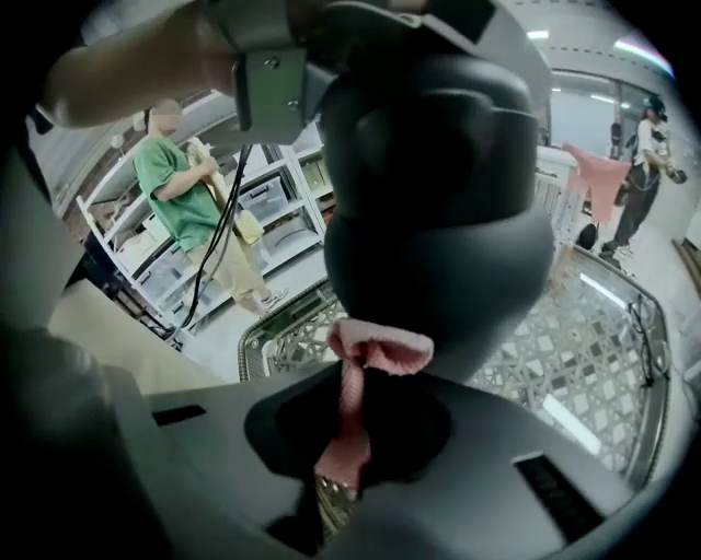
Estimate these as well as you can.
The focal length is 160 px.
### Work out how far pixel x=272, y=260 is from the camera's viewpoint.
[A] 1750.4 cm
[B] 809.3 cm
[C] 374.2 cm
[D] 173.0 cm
[D] 173.0 cm

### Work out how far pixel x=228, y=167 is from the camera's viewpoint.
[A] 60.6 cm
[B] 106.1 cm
[B] 106.1 cm

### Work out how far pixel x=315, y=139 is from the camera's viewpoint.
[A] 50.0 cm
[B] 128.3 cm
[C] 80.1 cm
[B] 128.3 cm

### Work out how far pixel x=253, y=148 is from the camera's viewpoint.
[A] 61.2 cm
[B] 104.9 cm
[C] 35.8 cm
[B] 104.9 cm

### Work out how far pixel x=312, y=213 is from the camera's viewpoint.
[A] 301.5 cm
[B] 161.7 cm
[B] 161.7 cm

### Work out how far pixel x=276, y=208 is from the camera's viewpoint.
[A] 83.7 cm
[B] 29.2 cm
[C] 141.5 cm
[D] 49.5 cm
[C] 141.5 cm

